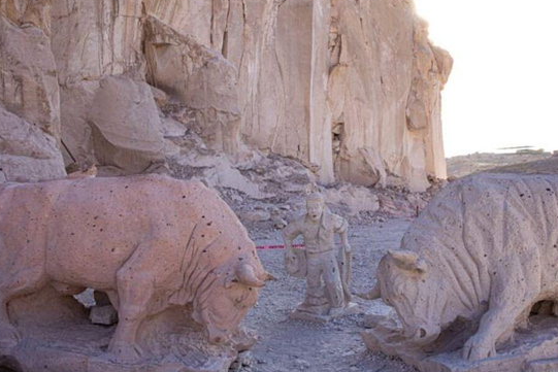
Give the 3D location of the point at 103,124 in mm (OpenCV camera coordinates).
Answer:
(-3692, -1315, 11767)

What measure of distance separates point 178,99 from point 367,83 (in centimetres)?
990

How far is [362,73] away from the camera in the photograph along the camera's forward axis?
21.4 meters

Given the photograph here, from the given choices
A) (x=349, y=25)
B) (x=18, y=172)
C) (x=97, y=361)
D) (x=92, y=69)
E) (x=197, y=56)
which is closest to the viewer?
(x=97, y=361)

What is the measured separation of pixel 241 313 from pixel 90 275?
1156 mm

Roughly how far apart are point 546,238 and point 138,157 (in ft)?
31.0

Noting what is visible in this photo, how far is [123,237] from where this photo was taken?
4.12 m

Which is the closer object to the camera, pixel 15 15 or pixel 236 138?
pixel 15 15

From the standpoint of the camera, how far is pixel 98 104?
1181 cm

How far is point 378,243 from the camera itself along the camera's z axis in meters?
12.1

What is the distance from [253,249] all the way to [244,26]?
1391 centimetres

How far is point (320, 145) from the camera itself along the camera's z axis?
19198 mm

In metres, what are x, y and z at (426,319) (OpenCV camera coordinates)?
(1.14, 1.03, 4.12)

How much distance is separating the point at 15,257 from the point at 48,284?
13.7 inches

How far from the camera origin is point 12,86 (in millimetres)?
7545

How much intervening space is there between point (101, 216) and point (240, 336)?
156 cm

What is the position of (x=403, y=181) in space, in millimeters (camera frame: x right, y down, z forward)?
(5437, -179, 23214)

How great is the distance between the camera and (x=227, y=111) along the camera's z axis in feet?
47.0

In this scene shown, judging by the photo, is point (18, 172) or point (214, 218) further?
point (18, 172)

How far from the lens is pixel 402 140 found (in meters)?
23.6

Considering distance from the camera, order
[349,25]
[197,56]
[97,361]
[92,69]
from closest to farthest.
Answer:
1. [97,361]
2. [92,69]
3. [197,56]
4. [349,25]

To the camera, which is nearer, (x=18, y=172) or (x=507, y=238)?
(x=507, y=238)

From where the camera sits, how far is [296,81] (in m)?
18.2
